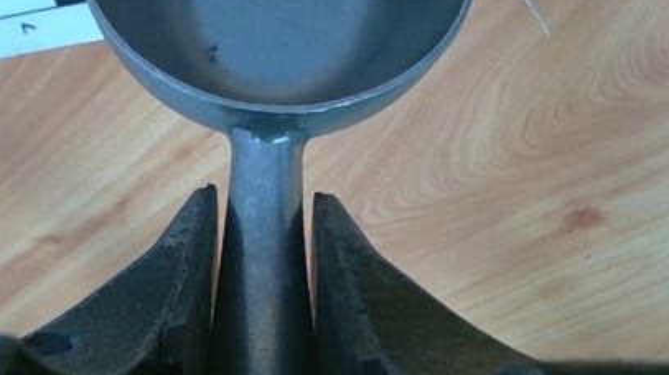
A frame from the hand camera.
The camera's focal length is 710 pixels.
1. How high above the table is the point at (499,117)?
It's 0.0 centimetres up.
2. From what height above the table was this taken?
It's 25.0 centimetres up.
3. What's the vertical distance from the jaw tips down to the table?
The tips are 14.1 centimetres up.
